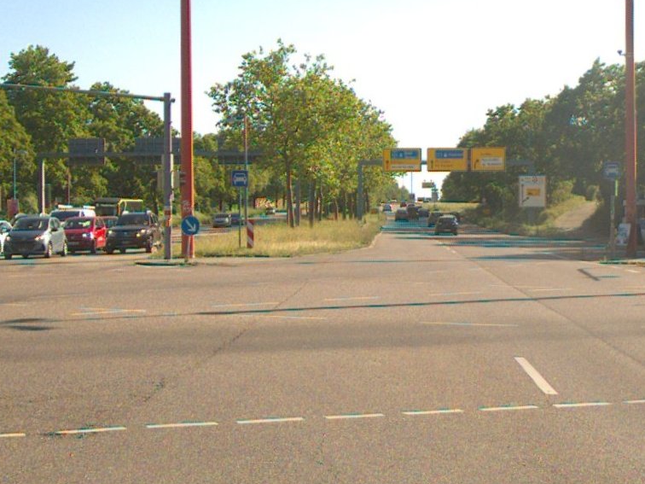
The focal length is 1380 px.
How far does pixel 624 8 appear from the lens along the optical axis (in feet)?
178

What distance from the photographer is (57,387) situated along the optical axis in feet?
41.9

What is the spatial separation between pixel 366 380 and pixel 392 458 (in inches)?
164

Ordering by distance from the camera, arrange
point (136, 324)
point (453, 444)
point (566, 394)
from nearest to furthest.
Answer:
point (453, 444), point (566, 394), point (136, 324)

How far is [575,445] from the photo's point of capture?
953 centimetres

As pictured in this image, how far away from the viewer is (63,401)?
12.0 m

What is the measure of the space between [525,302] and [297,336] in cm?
814

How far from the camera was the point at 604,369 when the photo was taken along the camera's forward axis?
14169mm

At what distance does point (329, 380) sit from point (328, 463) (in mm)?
4263

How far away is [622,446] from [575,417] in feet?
4.33

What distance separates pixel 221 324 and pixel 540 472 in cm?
1142

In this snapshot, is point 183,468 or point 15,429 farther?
point 15,429

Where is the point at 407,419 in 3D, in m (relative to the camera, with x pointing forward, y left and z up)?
(10.91, -0.67, -1.34)

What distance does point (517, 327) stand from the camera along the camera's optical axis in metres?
19.0

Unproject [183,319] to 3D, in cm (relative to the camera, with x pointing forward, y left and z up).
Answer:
(2034, 203, -108)

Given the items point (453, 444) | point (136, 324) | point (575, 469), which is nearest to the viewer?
point (575, 469)

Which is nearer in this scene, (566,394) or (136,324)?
(566,394)

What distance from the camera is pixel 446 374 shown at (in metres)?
13.8

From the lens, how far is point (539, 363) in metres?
14.7

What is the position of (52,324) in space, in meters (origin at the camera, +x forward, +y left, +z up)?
(19.70, 3.80, -1.11)

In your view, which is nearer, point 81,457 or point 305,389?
point 81,457

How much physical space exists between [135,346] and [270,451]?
7272 millimetres

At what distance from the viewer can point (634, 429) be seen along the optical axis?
34.0 feet
